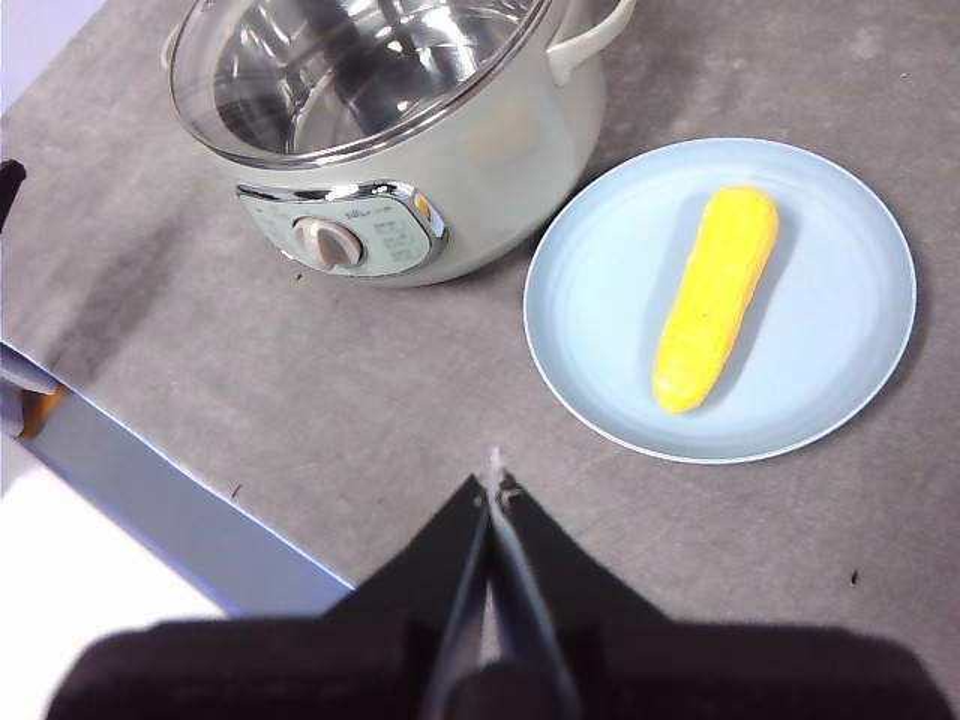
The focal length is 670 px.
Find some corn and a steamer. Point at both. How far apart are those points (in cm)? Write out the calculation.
Corn: at (716, 297), depth ≈ 34.5 cm
Steamer: at (449, 137), depth ≈ 33.3 cm
Offset in the image plane ≈ 15.6 cm
Depth offset = 34.5 − 33.3 = 1.2 cm
Distance = √(offset in the image plane² + depth offset²) = √(15.6² + 1.2²) = 15.6 cm
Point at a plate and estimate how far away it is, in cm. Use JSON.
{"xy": [600, 339], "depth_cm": 39.2}
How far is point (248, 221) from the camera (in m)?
0.53
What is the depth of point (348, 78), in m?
0.48
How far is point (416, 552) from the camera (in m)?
0.10
